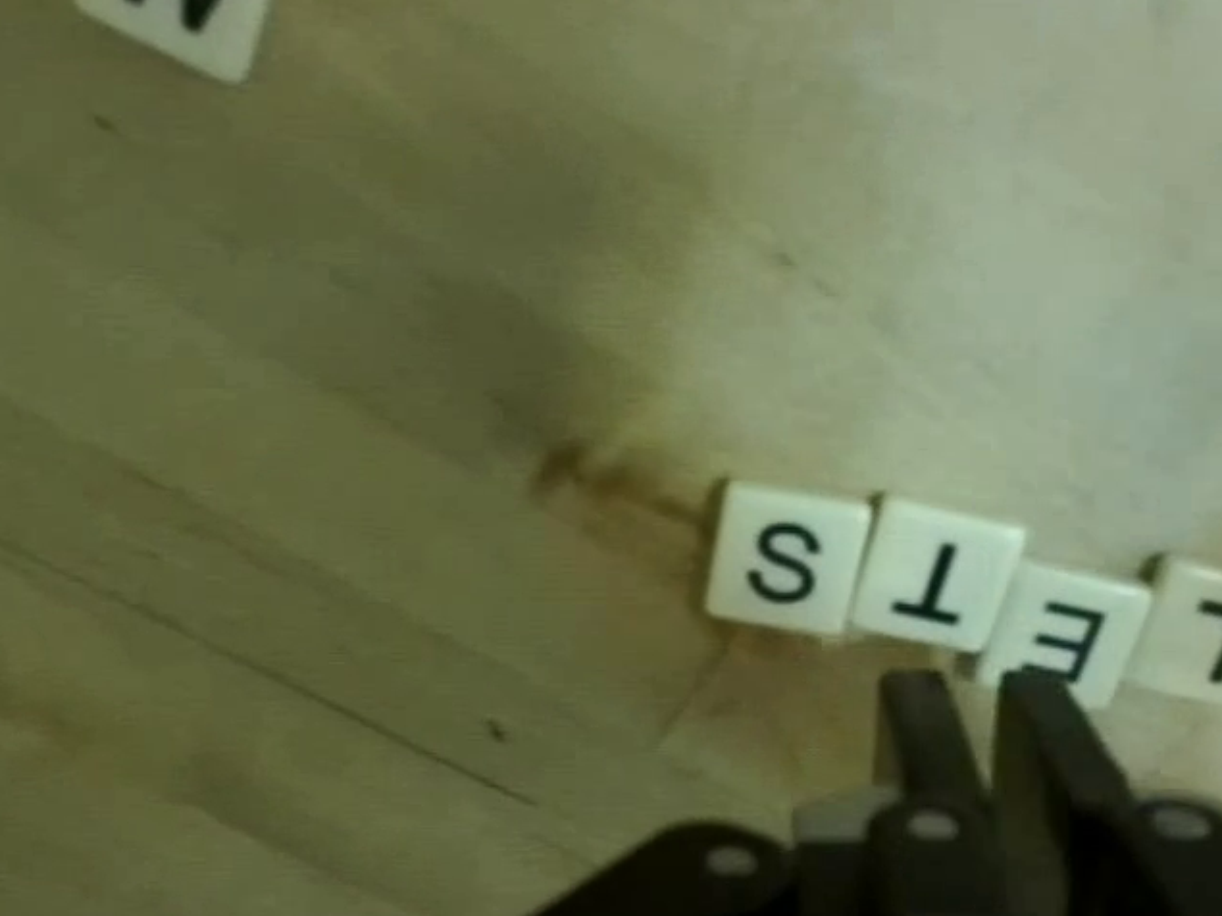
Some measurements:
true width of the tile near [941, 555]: 0.7 in
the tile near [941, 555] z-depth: 7.1 in
